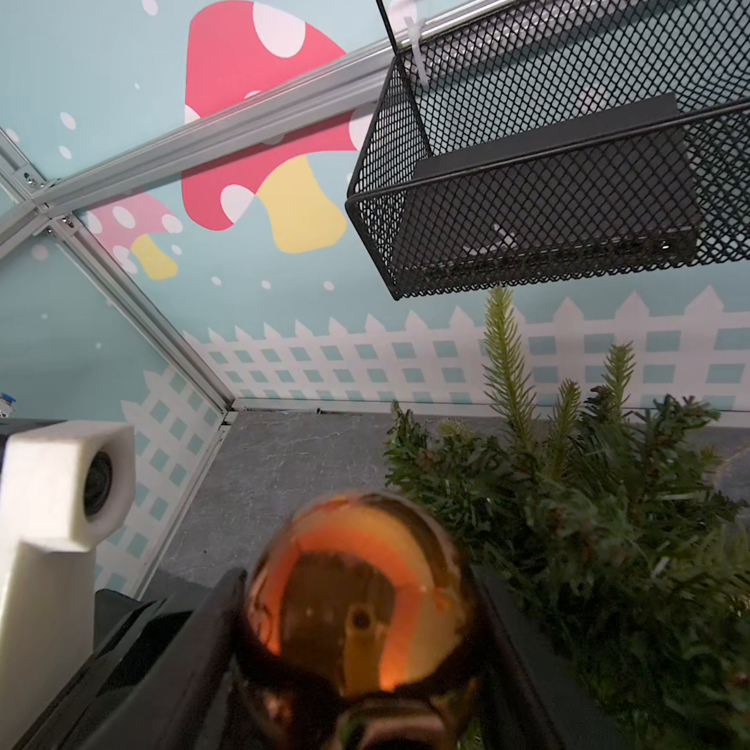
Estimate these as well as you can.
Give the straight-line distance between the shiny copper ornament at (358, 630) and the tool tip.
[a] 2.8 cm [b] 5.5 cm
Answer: [a] 2.8 cm
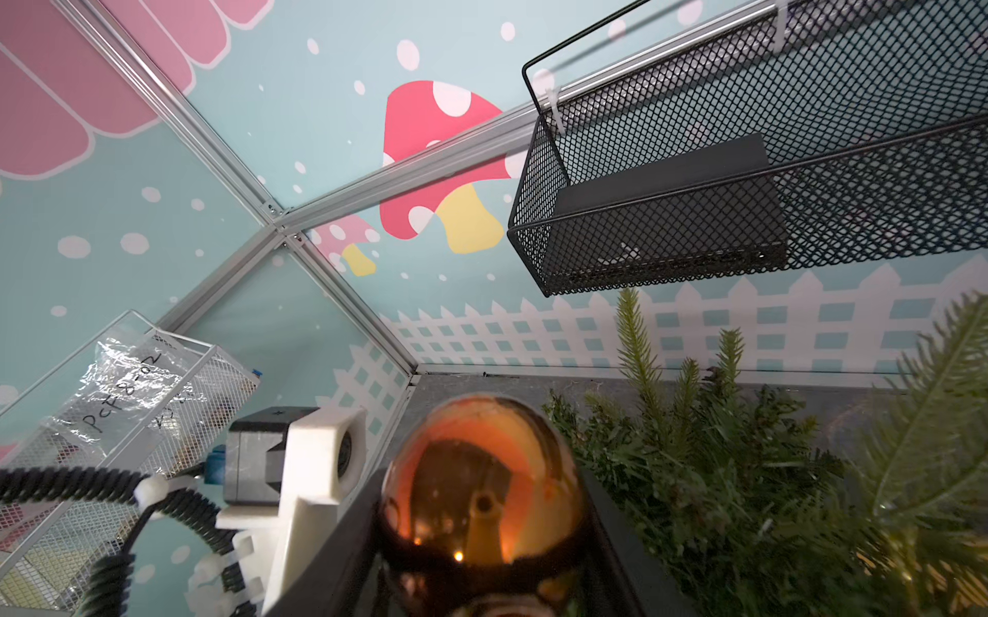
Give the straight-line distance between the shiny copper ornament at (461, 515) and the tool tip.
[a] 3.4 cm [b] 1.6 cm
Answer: [a] 3.4 cm
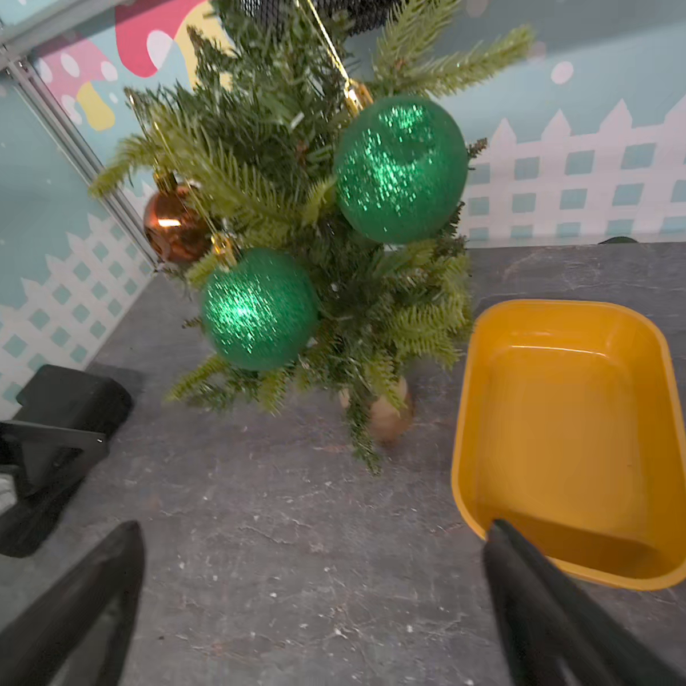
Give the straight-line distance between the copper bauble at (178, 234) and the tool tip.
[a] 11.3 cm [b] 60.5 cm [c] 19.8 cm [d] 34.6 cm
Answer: [c] 19.8 cm
